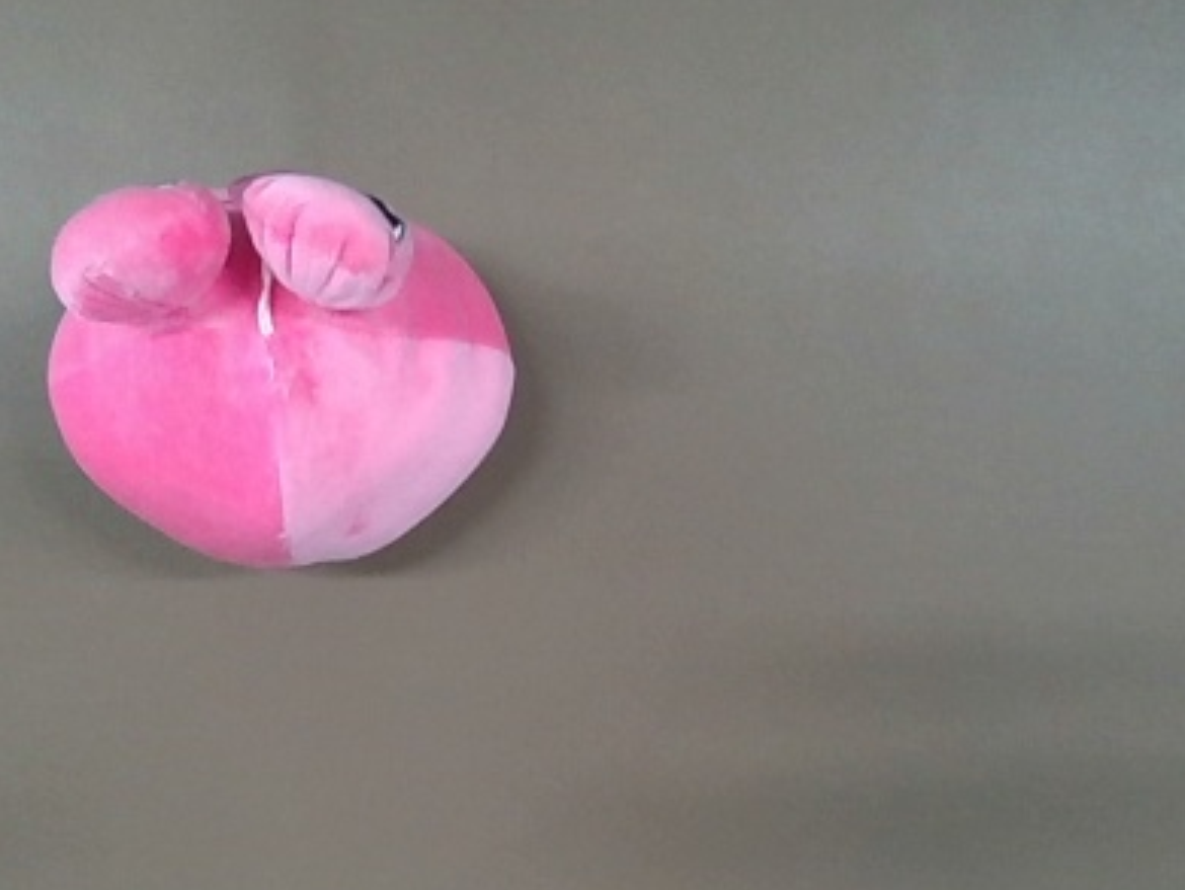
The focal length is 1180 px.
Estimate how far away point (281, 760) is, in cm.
58.6
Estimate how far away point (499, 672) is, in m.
0.578
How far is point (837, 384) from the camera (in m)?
0.552
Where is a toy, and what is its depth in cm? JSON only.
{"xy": [284, 372], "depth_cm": 40.7}
